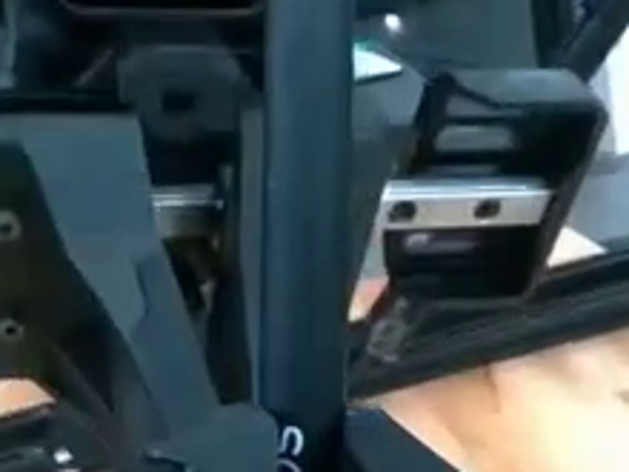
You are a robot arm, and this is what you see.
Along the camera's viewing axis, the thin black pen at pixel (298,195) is 9.9 cm out.
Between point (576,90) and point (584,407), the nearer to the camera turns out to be point (576,90).
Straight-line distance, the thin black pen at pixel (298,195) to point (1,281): 9.1 cm.
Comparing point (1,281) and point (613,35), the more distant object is point (613,35).
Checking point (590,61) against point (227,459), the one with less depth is point (227,459).
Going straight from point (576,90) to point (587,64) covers 35.9 cm.
